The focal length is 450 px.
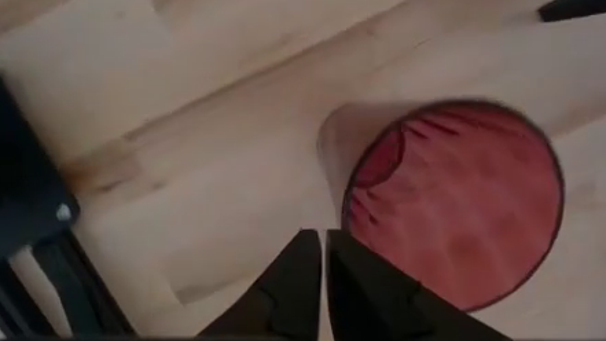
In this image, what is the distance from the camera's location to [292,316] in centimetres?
6.4

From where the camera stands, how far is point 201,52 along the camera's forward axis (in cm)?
30.4

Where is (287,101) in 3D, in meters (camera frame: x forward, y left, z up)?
(0.319, 0.011, 0.049)

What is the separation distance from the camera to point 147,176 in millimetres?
319

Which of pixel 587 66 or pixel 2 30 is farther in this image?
pixel 587 66

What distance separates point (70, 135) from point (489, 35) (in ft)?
1.008

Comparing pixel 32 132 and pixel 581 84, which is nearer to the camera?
pixel 32 132

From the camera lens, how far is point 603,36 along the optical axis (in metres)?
0.336

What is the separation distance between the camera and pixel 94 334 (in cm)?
30.3

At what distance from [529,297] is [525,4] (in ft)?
0.783

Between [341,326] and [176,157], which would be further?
[176,157]

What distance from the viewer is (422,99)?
331 mm

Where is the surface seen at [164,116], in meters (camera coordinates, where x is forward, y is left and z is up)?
(0.311, 0.099, 0.038)

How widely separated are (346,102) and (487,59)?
0.107 meters

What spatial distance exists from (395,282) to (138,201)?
28.3 cm

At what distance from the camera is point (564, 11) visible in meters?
0.314

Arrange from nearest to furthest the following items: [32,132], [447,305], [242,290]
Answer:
[447,305], [32,132], [242,290]

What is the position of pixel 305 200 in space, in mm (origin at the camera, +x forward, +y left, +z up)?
(338, -1, -23)

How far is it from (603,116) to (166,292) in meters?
0.366

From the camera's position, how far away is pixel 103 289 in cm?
32.9

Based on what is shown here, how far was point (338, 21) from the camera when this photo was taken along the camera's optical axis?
1.018ft

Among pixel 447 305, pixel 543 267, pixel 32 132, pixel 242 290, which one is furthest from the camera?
pixel 543 267

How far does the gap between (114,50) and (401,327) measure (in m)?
0.294
